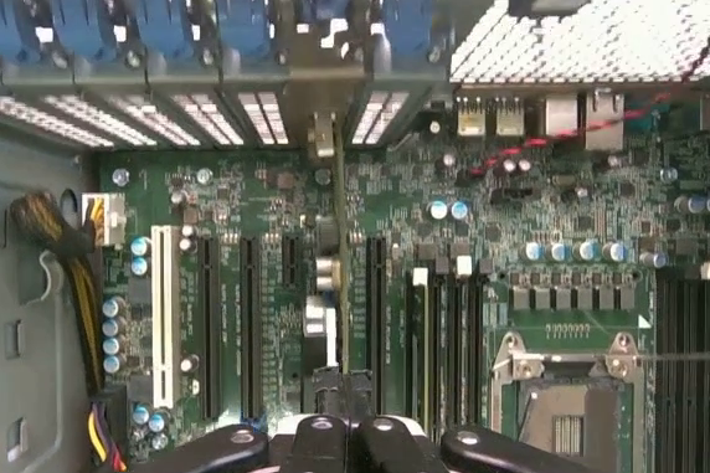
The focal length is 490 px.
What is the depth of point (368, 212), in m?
0.240
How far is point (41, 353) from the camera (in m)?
0.202
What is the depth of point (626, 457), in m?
0.239
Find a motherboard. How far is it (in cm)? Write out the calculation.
Location: (507, 292)
Edges: (104, 292), (700, 299)
Size in pixels = √((700 − 104)² + (299 − 292)²) = 596 px
Real size ≈ 29.3 cm
Distance = focal length × real size ÷ size in pixels = 490 × 29.3 ÷ 596 = 24.1 cm
